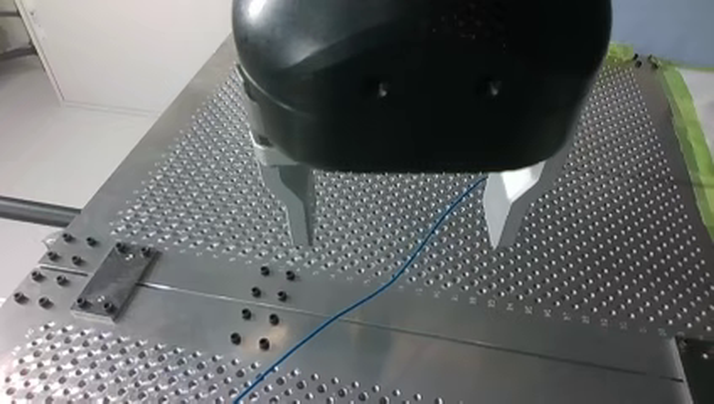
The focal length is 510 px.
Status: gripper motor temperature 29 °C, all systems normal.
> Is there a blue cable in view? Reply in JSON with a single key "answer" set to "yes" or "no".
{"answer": "yes"}
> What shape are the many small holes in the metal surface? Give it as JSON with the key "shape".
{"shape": "round"}
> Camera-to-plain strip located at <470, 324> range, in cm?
54.3 centimetres
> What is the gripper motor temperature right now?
The gripper motor temperature is 29 °C.
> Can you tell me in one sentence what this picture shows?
A black gripper with two pale metal fingers hangs over a metal surface full of small holes, with a thin blue cable lying across it.
